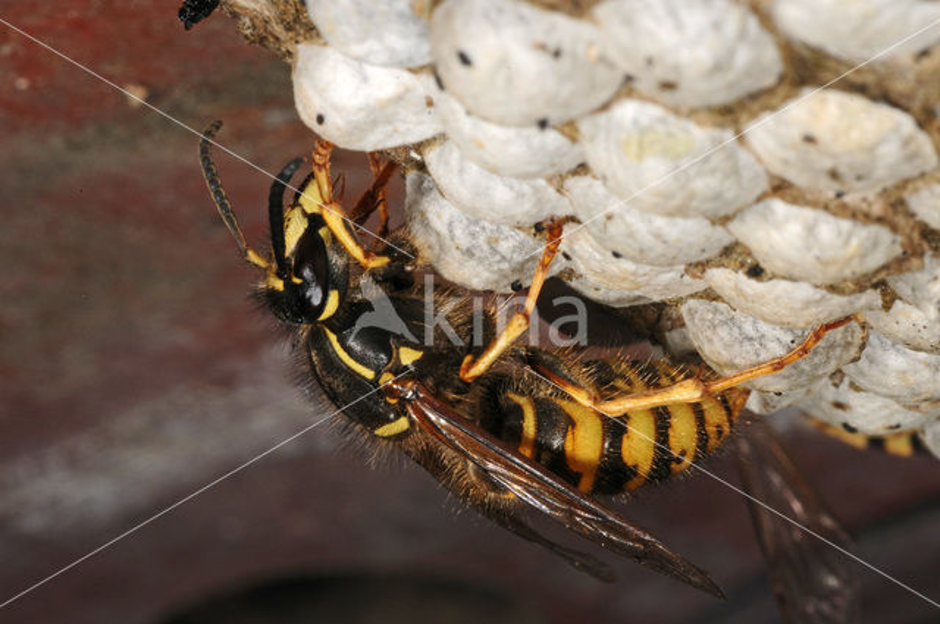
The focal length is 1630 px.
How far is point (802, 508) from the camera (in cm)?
5.6
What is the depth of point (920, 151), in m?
0.03
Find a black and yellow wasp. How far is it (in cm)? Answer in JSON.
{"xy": [486, 382], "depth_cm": 4.9}
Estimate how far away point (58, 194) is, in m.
0.05
